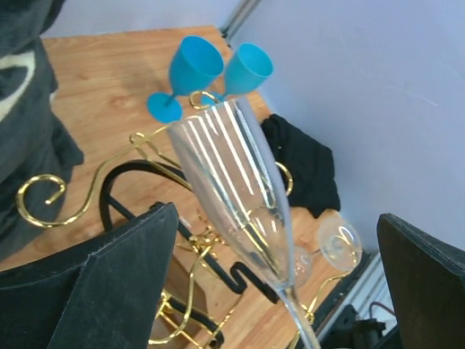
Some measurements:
The gap from the gripper tips to the dark plush at (29,143) is around 0.274 meters.
